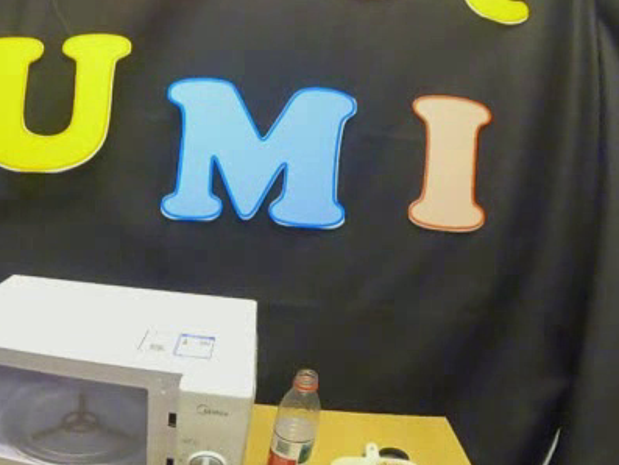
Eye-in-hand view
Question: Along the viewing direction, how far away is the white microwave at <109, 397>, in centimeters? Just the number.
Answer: 69.2

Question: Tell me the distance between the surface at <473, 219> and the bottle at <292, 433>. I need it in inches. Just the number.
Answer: 22.9

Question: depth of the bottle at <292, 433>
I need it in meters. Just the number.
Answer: 0.609

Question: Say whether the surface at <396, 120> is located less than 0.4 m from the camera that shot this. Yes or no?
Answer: no

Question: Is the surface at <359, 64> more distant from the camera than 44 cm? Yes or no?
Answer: yes

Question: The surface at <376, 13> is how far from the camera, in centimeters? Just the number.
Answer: 91.2

